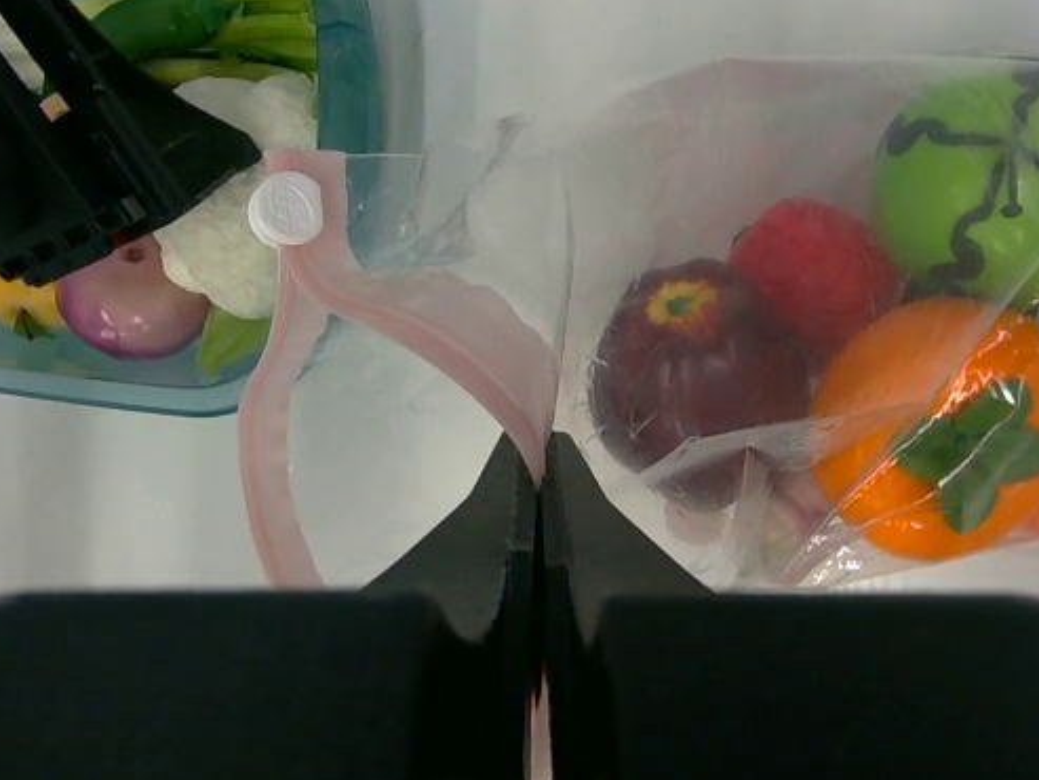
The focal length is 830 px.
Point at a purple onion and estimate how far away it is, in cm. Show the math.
Location: (121, 302)
Opposite edges: (80, 336), (175, 285)
Size in the image = √((175 − 80)² + (336 − 285)²) = 108 px
Real size ≈ 5.3 cm
Depth = focal length × real size ÷ size in the image = 830 × 5.3 ÷ 108 = 40.7 cm
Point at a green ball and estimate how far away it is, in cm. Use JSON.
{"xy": [1014, 169], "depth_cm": 28.6}
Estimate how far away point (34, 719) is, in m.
0.031
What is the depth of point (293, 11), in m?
0.402
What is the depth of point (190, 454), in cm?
48.4
